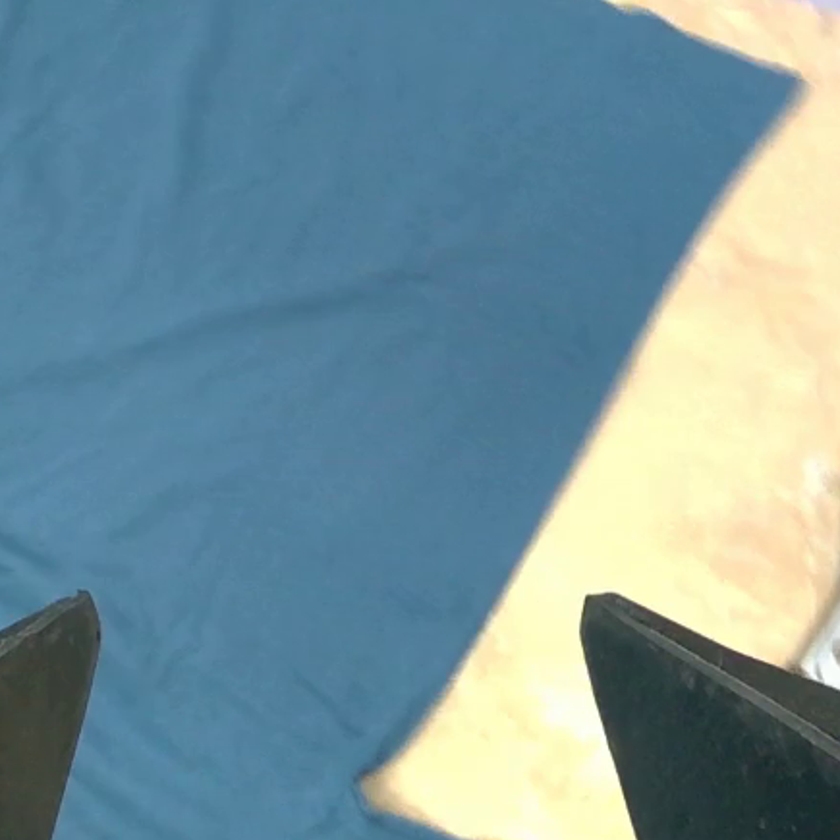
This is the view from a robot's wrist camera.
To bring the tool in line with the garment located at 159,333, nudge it left.
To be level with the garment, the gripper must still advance 27.1 centimetres.
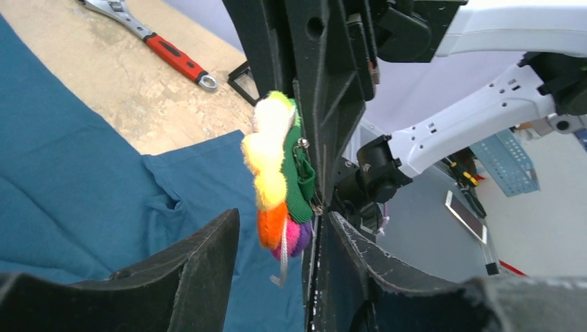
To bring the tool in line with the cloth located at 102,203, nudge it left.
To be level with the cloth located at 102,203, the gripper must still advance 11.1 centimetres.
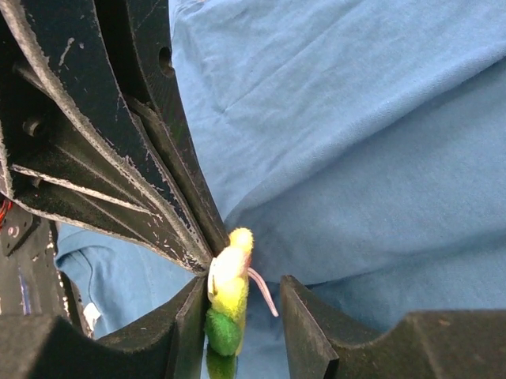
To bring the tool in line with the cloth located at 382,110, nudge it right.
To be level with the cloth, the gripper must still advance 9.4 centimetres.
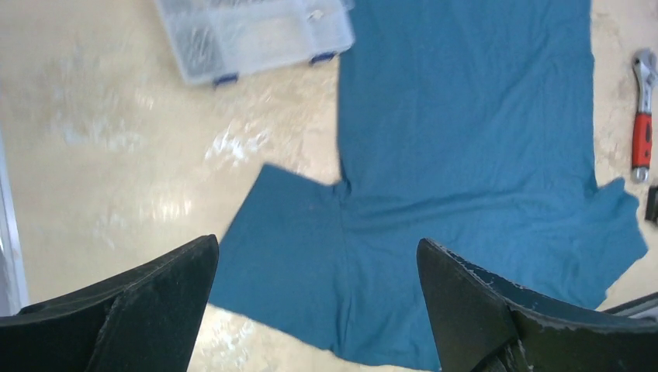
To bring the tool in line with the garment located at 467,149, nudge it right.
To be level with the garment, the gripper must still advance 29.9 centimetres.
